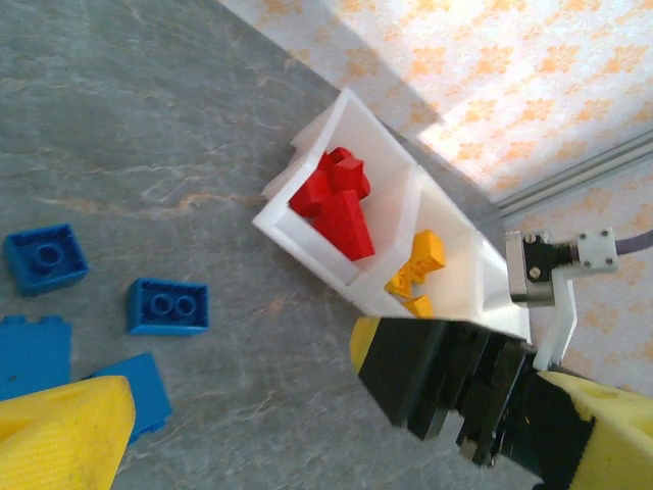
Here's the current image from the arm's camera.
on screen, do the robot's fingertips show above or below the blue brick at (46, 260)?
In the photo, the robot's fingertips are below the blue brick at (46, 260).
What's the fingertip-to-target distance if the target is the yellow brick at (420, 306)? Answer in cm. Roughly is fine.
Around 36 cm, I'd say.
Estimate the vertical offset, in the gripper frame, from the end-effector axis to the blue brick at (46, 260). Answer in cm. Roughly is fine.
You'd move 4 cm down.
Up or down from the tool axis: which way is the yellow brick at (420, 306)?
Move down.
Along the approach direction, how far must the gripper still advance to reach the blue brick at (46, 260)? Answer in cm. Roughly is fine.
13 cm more.
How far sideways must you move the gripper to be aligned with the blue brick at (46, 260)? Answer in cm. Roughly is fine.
Something like 16 cm left.
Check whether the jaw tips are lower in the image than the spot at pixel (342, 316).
Yes.
